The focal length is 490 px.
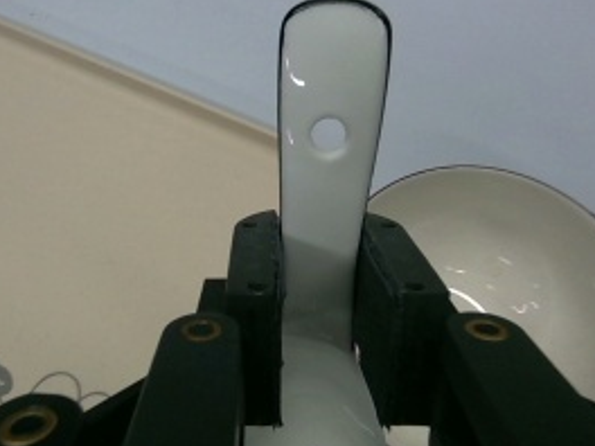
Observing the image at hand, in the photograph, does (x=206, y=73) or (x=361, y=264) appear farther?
(x=206, y=73)

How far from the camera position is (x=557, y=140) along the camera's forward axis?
0.273m

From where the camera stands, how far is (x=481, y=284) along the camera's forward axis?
0.204 meters

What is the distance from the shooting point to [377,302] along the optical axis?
81mm

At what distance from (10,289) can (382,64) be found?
24.6cm

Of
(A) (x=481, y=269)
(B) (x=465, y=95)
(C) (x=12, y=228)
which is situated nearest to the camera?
(A) (x=481, y=269)

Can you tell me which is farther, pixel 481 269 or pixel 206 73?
pixel 206 73

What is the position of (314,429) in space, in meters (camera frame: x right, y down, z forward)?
(0.003, 0.039, 0.094)

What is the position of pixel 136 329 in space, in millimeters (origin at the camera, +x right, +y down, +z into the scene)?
(-81, 54, 243)

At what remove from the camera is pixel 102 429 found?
5.9cm

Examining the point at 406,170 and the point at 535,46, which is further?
the point at 535,46

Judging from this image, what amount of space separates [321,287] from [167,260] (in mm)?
176

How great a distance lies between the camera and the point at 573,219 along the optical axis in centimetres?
18.9

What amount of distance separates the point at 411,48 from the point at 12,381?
28.6 cm

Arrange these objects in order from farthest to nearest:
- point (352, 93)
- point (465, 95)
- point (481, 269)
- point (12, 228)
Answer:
1. point (465, 95)
2. point (12, 228)
3. point (481, 269)
4. point (352, 93)

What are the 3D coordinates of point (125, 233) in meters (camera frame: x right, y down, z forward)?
(-0.093, 0.005, 0.260)

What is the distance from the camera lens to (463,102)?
0.929 ft

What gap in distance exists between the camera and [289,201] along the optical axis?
8.9 cm

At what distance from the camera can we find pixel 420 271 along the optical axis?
0.079 metres

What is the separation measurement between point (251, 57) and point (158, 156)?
3.32 inches

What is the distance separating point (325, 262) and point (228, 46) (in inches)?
9.62

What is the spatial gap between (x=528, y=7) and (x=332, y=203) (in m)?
0.284

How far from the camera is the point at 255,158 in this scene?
0.897 feet
